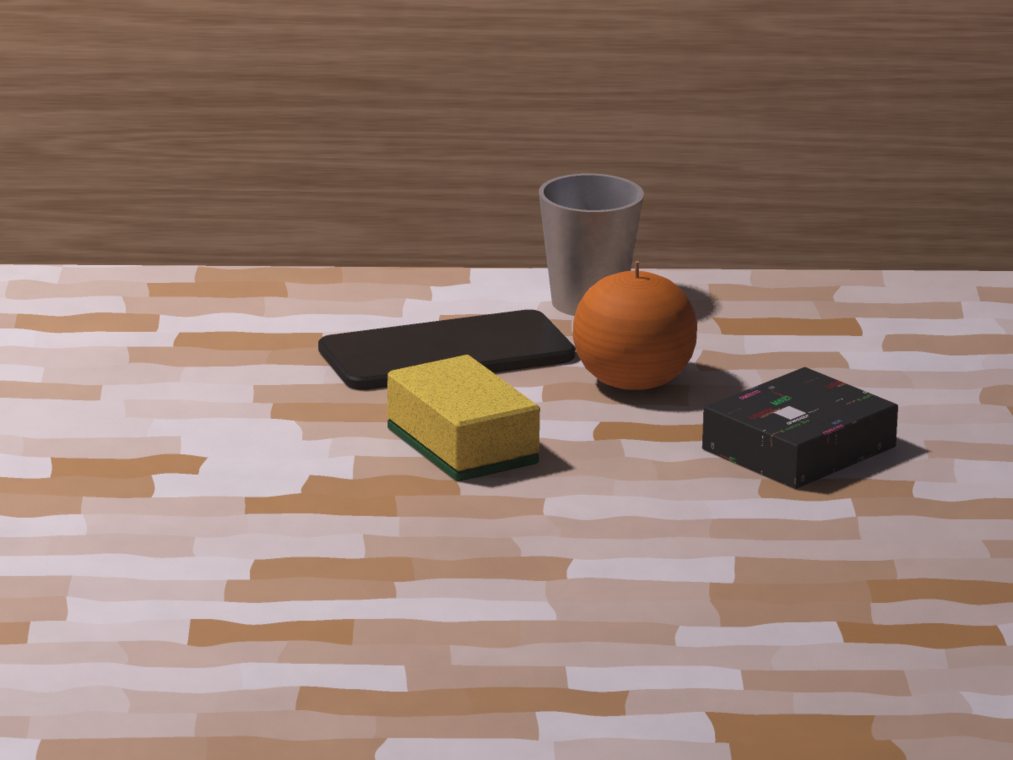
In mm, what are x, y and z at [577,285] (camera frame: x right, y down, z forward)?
(45, -59, 2865)

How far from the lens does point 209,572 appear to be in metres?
2.535

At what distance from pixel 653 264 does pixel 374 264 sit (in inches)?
7.93

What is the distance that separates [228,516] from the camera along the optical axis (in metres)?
2.601

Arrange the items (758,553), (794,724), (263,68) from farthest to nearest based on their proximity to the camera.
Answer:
1. (263,68)
2. (758,553)
3. (794,724)

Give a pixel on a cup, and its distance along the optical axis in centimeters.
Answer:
(587, 232), 284.4 centimeters

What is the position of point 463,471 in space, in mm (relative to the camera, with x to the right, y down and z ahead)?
(-25, 53, 2648)

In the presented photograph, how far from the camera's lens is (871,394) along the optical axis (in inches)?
106.42

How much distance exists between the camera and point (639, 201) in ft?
9.364

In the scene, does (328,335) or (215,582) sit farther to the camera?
(328,335)

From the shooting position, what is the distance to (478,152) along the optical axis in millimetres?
3242

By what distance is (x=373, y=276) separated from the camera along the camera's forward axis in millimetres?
2932

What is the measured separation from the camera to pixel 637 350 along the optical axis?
8.968 ft

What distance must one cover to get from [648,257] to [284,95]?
28.9 centimetres

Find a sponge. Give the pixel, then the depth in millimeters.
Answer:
(463, 417), 2641 millimeters

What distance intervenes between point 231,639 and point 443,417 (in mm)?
248

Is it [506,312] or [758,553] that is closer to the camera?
[758,553]

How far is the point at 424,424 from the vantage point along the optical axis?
8.761 feet

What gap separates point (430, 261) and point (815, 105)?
299 millimetres
